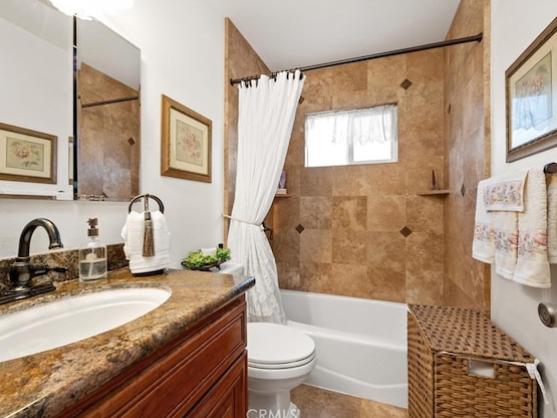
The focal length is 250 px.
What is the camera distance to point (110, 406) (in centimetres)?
45

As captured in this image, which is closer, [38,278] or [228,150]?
[38,278]

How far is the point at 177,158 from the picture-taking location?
4.88 ft

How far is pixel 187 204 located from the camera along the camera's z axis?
62.8 inches

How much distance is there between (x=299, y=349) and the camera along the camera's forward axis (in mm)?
1278

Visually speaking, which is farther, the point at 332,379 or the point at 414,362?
the point at 332,379

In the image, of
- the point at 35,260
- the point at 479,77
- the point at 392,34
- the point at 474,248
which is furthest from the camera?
the point at 392,34

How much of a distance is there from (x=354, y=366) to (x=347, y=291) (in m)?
0.87

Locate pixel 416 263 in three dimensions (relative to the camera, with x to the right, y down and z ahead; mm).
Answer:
(1283, 505, 2259)

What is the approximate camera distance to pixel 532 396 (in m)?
0.94

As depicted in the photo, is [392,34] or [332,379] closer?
[332,379]

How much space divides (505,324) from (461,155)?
3.70 ft

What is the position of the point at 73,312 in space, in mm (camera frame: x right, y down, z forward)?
(-604, 308, 766)

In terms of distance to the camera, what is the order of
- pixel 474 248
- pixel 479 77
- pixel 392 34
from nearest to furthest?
pixel 474 248 < pixel 479 77 < pixel 392 34

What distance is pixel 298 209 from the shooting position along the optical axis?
2671mm

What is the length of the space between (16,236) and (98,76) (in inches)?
27.7

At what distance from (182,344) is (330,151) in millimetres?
2309

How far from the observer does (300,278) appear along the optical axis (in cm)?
265

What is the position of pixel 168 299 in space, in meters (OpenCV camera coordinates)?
(-0.32, 0.27, 0.75)

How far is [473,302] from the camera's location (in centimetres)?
151

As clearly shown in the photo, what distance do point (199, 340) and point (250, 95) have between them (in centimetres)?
177

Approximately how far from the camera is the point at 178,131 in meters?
1.50

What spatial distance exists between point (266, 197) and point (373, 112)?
1.45 m
